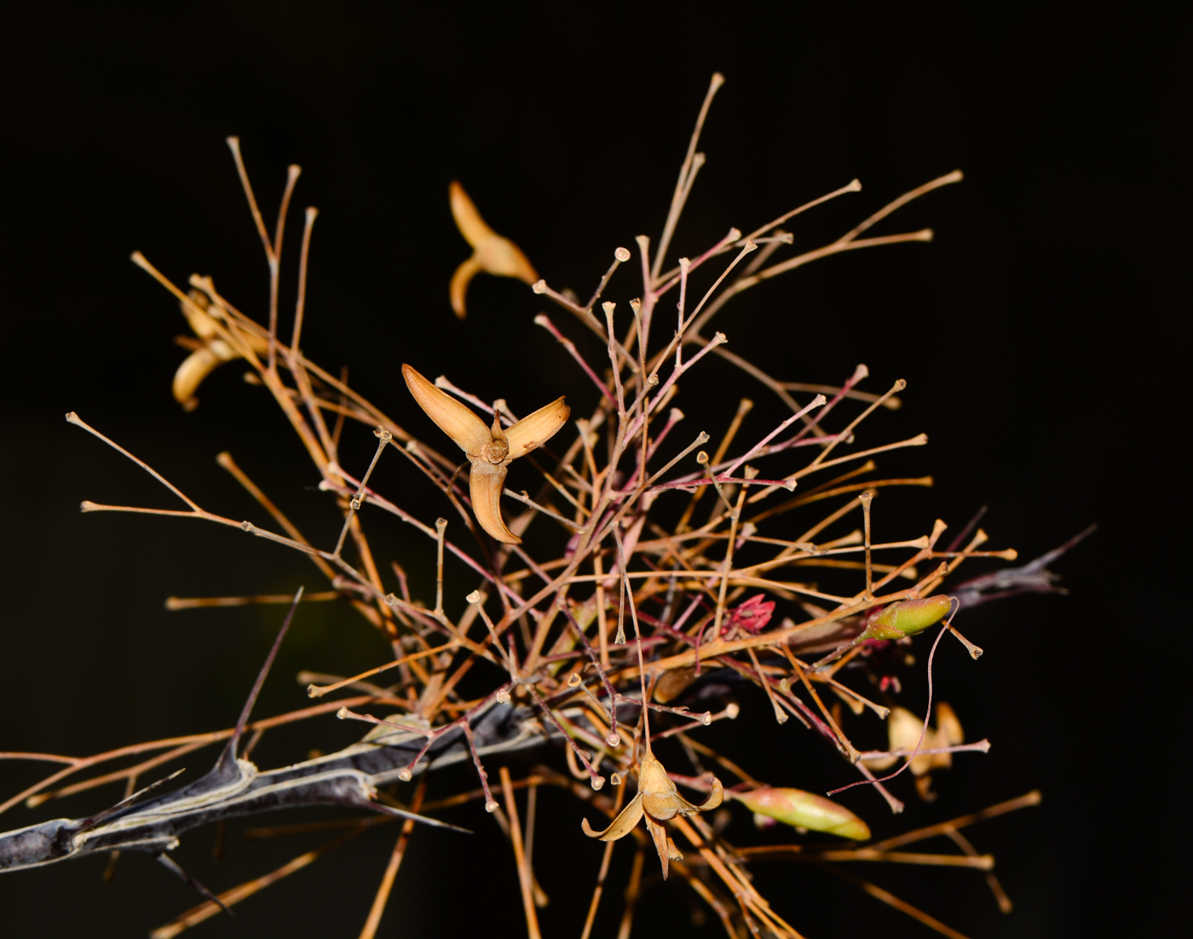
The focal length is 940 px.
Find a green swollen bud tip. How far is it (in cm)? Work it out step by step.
Pixel: (906, 619)
Endpoints: (861, 634), (950, 602)
Size in the image = sqrt((950 - 861)^2 + (634 - 602)^2) = 95 px
True size: about 1.2 cm
Distance = focal length * true size / size in the image = 940 * 1.2 / 95 = 11.9 cm
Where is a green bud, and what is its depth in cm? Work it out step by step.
Pixel: (804, 811)
Endpoints: (727, 792), (868, 829)
Size in the image = sqrt((868 - 727)^2 + (829 - 792)^2) = 146 px
True size: about 2.1 cm
Distance = focal length * true size / size in the image = 940 * 2.1 / 146 = 13.5 cm
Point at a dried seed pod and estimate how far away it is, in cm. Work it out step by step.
Pixel: (486, 445)
Endpoints: (405, 364), (519, 543)
Size in the image = sqrt((519 - 405)^2 + (543 - 364)^2) = 212 px
True size: about 2.5 cm
Distance = focal length * true size / size in the image = 940 * 2.5 / 212 = 11.1 cm
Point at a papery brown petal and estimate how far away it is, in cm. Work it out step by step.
Pixel: (447, 413)
Endpoints: (402, 370), (483, 445)
Size in the image = sqrt((483 - 402)^2 + (445 - 370)^2) = 110 px
True size: about 1.3 cm
Distance = focal length * true size / size in the image = 940 * 1.3 / 110 = 11.1 cm
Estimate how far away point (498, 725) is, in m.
0.15
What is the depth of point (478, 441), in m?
0.11
